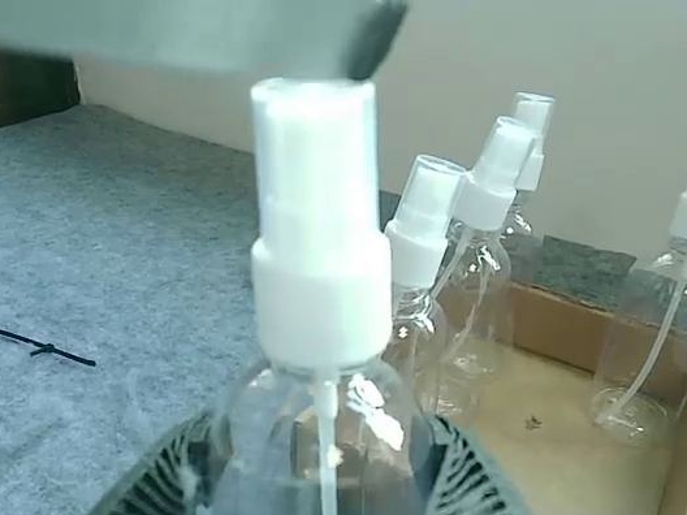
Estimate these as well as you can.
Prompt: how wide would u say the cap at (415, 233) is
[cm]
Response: 1.7 cm

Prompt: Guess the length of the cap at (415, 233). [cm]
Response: 4.4 cm

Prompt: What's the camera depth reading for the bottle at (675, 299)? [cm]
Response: 25.0 cm

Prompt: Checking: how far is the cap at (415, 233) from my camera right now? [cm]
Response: 19.3 cm

